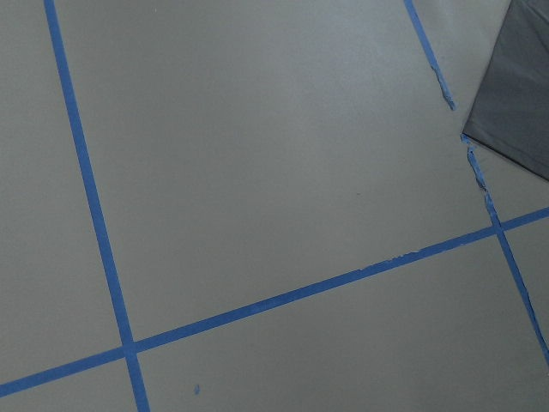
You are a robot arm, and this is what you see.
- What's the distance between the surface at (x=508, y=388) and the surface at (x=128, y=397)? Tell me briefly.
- 37.6 centimetres or so.
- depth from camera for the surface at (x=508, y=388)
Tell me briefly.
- Roughly 41.0 centimetres.
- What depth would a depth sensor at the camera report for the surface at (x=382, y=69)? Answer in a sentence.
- The surface at (x=382, y=69) sits about 46.2 centimetres away.
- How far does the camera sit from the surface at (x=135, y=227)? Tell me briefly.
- Roughly 38.7 centimetres from the viewpoint.
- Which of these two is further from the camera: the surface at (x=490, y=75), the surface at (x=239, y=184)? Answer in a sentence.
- The surface at (x=490, y=75) lies farther out.
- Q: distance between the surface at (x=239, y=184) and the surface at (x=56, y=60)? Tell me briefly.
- Around 22.7 centimetres.
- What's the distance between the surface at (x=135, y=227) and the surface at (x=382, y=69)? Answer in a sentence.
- The distance is about 32.4 centimetres.
